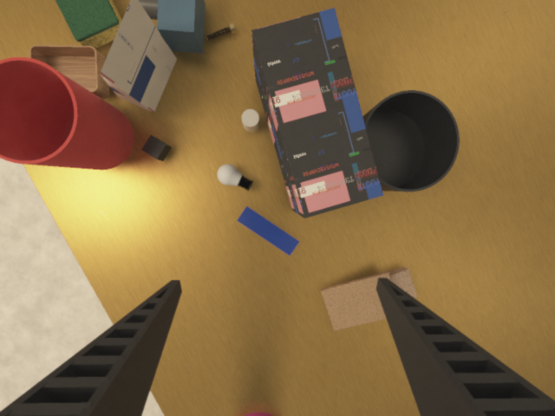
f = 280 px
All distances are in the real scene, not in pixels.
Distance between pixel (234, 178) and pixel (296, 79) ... 0.153 metres
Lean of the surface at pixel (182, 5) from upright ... 90°
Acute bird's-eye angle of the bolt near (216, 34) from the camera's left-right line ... 23°
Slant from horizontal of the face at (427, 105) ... 89°
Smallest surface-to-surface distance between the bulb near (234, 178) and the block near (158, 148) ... 0.075 metres
